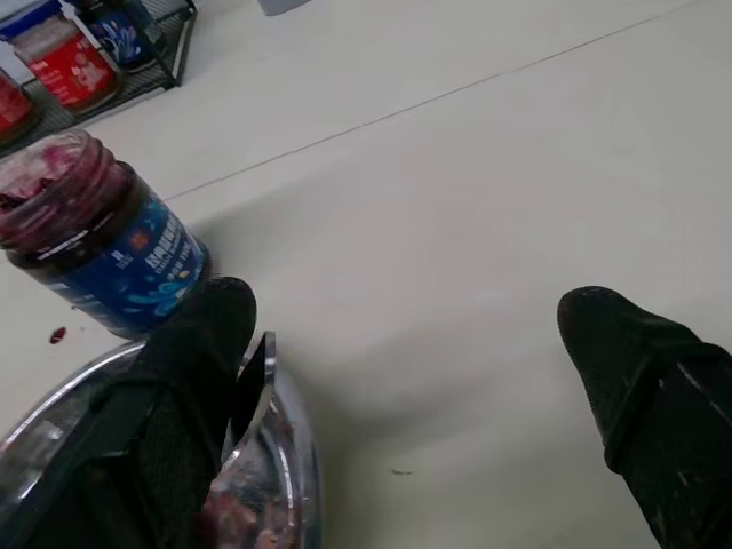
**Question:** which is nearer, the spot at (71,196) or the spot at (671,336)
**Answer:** The spot at (671,336).

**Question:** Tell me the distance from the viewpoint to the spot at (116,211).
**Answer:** 17.8 cm.

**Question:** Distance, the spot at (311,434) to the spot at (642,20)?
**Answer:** 29.0 cm.

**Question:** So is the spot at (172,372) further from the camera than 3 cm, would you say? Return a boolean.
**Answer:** True

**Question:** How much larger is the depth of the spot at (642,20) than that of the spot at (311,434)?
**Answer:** 12.1 cm.

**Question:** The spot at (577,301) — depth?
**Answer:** 9.3 cm.

